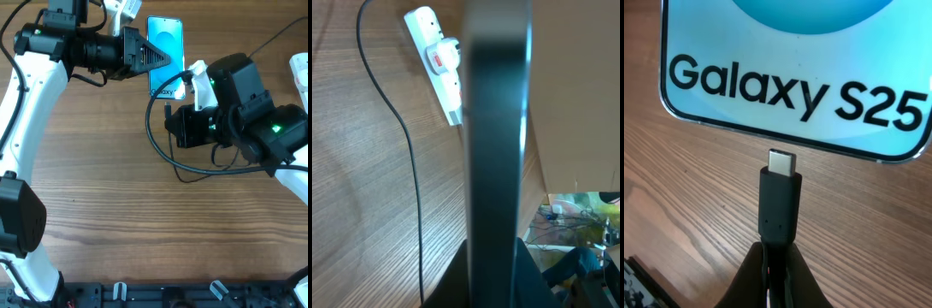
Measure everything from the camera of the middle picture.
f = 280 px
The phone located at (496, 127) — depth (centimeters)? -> 4.7 cm
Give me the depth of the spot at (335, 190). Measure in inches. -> 13.6 in
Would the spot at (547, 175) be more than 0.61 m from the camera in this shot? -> yep
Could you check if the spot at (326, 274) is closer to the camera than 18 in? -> yep
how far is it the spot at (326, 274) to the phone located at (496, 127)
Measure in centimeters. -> 35.5 cm
